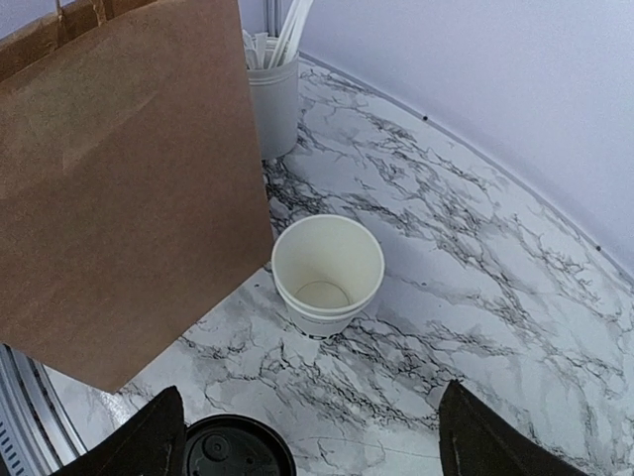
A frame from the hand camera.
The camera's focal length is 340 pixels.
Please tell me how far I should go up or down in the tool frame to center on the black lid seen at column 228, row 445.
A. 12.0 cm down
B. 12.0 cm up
A

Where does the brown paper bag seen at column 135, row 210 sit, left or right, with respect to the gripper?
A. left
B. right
A

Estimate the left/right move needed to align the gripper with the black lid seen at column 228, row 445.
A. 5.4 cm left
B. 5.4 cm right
A

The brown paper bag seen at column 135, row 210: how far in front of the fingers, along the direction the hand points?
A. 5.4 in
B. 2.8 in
A

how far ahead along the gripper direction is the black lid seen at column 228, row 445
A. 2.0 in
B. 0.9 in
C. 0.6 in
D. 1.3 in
A

